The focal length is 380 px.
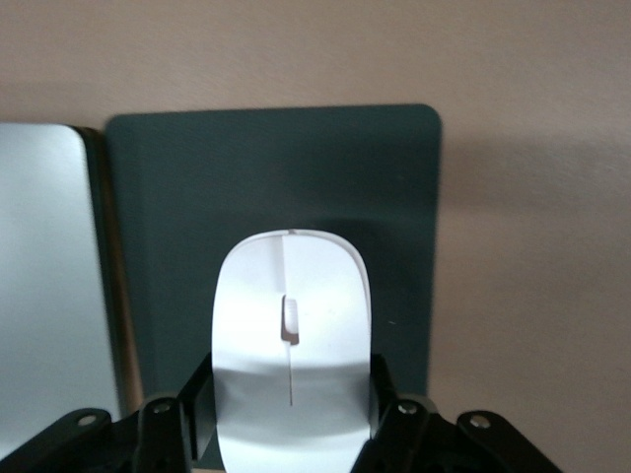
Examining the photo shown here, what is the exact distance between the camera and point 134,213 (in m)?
0.194

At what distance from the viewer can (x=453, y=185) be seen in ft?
0.587

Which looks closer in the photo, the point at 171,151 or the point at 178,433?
the point at 178,433

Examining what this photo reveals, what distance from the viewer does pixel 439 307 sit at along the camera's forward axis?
0.634ft

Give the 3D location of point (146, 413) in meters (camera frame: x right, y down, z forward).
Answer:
(-0.051, 0.051, 0.111)

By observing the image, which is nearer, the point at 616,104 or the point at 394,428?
the point at 394,428

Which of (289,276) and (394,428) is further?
(289,276)

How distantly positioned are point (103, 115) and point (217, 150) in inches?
2.32

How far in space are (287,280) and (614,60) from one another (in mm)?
166

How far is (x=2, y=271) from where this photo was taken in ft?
0.643

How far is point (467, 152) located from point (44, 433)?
0.184 m

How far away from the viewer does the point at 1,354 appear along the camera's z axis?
21.0 cm

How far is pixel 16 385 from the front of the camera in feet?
0.705

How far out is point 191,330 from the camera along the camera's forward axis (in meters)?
0.207

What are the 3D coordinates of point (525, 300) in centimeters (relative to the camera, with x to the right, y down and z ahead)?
(10.3, 3.0, 18.9)

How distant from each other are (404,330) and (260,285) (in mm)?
95

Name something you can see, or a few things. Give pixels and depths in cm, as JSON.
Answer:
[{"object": "white mouse", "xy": [291, 325], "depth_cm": 13.5}]

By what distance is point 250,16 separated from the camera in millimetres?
168
